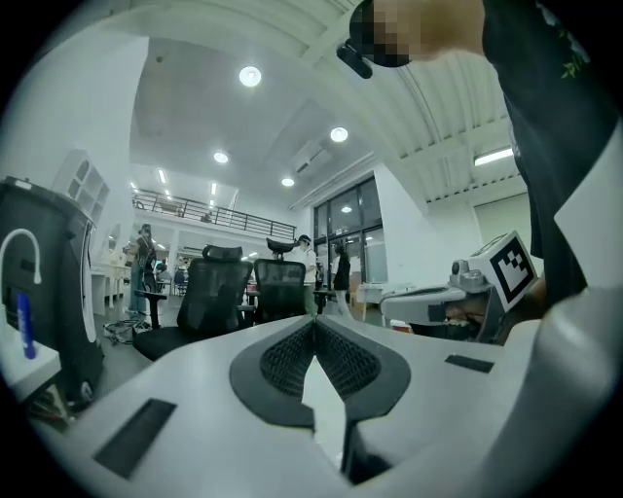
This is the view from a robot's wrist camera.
Is the spot at <419, 222> nearer the camera than the spot at <280, 296> is? (yes/no)

No

What's the straight distance from the spot at <228, 188> over to the spot at <321, 161>?

4.58 meters

Can you tell how far the spot at <320, 297> is from the camera?

1.20 meters

